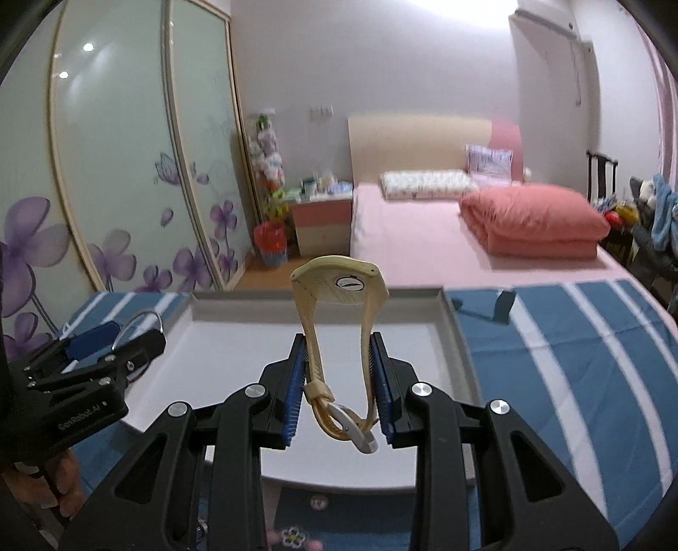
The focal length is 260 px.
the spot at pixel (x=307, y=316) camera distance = 12.8 cm
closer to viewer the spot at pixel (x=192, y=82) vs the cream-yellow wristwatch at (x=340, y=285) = The cream-yellow wristwatch at (x=340, y=285)
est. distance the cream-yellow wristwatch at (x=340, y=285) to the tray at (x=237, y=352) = 19.4 cm
